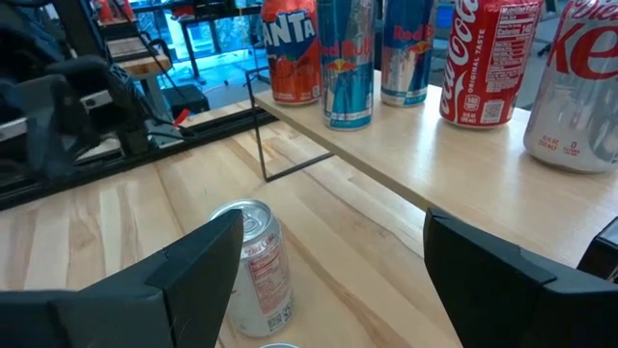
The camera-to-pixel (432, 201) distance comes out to 22.1 cm.
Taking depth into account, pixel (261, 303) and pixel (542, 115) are 26.6 cm apart.
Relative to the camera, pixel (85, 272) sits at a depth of 39.1 cm.
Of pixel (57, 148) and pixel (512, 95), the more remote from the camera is pixel (512, 95).
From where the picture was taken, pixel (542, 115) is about 23.1 cm away.
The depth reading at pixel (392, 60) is 33.9 cm.
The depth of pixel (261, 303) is 26.7 cm.
